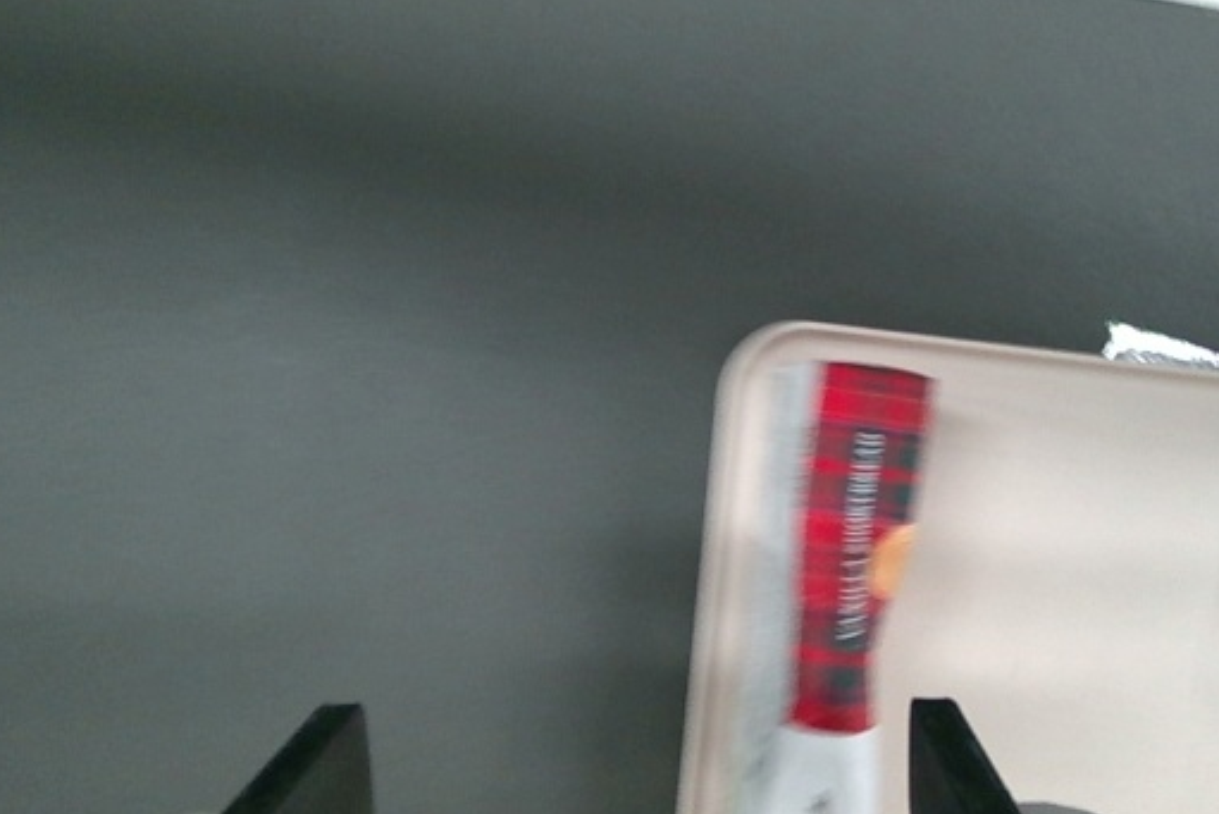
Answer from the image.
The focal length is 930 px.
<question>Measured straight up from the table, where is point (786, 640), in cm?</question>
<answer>10.3</answer>
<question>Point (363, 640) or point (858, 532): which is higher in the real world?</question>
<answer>point (858, 532)</answer>
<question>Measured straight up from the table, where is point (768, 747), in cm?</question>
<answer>10.1</answer>
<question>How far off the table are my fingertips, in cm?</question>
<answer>23.9</answer>
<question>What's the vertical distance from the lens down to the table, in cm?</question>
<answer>40.3</answer>
